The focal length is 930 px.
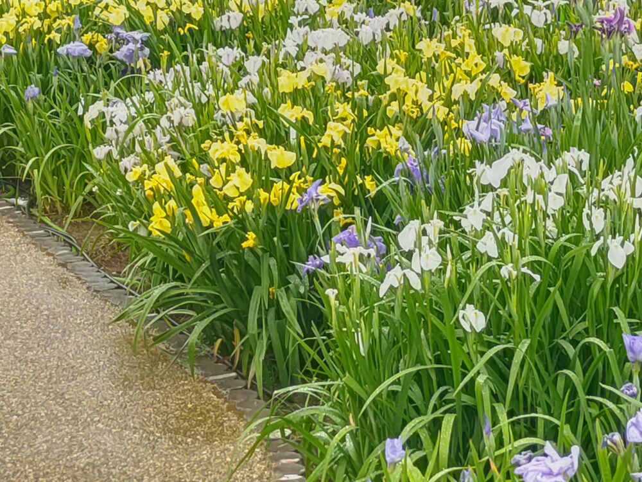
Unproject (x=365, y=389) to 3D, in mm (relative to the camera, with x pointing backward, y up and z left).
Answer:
(-2182, -345, -104)

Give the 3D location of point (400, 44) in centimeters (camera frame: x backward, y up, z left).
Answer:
(-416, 87, -36)

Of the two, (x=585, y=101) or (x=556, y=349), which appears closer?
(x=556, y=349)

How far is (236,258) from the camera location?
301 cm

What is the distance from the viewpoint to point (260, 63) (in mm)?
3662

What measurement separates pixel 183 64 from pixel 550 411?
271 cm

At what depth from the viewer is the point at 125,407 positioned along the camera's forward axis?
2873 mm

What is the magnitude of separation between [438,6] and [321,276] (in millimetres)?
3019

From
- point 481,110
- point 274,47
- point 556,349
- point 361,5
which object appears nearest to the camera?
point 556,349

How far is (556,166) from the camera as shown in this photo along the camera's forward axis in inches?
97.1

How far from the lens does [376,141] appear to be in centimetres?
307

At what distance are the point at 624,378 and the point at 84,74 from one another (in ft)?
10.3

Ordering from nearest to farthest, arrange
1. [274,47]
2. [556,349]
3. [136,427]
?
1. [556,349]
2. [136,427]
3. [274,47]

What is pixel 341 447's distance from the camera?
225 centimetres

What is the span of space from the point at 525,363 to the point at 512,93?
148 cm

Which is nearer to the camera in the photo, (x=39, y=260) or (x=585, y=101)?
(x=585, y=101)

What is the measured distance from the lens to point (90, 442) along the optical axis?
8.87ft

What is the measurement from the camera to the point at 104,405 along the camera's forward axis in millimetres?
2881

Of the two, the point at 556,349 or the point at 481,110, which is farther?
the point at 481,110

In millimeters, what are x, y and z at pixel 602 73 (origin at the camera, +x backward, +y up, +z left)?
(-3545, 634, -1068)

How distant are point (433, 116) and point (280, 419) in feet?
3.47

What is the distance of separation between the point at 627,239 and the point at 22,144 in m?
3.10

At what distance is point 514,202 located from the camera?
229 centimetres
